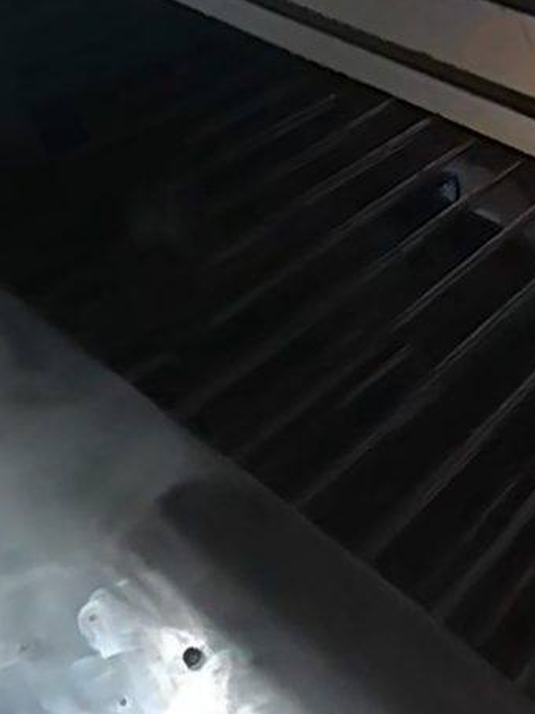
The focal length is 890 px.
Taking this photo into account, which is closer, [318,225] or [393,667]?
[393,667]

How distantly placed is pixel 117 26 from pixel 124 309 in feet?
1.13

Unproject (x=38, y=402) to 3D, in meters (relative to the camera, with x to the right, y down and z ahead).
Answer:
(-0.172, 0.033, 0.686)

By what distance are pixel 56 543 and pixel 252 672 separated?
0.15m

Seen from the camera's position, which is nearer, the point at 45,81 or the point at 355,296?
the point at 45,81

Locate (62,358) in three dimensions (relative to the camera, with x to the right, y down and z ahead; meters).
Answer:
(-0.164, 0.000, 0.723)

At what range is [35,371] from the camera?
71.2 centimetres

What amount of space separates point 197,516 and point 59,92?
327mm

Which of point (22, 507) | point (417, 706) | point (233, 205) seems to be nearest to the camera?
point (417, 706)

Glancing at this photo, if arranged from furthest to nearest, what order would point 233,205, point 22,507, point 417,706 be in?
point 233,205, point 22,507, point 417,706

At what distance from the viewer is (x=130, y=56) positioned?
637 millimetres

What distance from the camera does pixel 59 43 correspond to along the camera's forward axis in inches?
24.03

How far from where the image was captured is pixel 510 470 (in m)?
0.90

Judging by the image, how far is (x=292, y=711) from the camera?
52.5 cm

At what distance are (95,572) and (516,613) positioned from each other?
39.4 cm

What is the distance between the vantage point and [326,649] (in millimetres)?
551

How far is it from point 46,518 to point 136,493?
0.199ft

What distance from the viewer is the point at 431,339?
3.307 feet

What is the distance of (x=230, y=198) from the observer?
82.3 centimetres

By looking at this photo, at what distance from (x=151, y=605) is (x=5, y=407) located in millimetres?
202

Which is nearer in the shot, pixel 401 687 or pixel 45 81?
pixel 401 687

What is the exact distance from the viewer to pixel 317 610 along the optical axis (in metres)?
0.57

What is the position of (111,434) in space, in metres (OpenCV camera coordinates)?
(-0.112, 0.055, 0.656)
